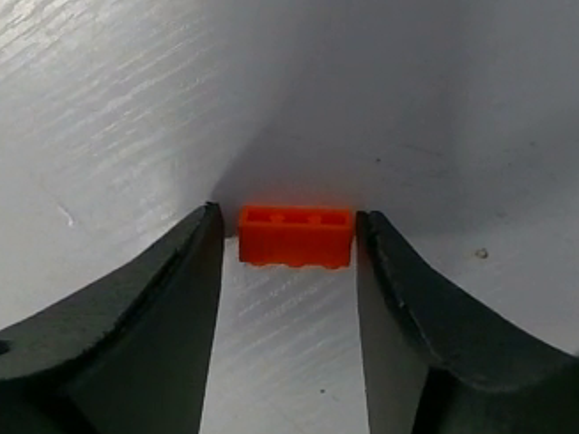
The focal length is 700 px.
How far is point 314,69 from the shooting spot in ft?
0.443

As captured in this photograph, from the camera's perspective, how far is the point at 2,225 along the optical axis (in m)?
0.158

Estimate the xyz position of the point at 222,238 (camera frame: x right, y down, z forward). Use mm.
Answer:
(-14, 4, 149)

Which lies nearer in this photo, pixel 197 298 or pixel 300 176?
pixel 197 298

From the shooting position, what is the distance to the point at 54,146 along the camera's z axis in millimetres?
147

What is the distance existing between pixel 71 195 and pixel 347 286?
0.064m

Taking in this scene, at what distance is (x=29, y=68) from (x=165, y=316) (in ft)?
0.227

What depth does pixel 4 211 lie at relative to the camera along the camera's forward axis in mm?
156

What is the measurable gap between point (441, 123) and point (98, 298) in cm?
7.7

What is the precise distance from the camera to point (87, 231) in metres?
0.157

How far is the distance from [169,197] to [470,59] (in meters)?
0.069

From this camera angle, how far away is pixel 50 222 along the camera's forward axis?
6.16 inches

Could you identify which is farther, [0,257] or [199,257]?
[0,257]

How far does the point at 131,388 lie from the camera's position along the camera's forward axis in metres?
0.082

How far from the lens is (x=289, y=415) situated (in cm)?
18.0

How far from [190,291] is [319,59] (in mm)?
52

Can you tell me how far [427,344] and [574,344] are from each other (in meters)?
0.101

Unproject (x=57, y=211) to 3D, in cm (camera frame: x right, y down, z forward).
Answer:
(-5.1, -0.1, 15.5)

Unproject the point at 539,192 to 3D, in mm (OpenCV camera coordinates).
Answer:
(53, -5, 145)

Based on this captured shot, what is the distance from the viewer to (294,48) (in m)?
0.133

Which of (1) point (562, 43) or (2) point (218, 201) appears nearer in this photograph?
(1) point (562, 43)
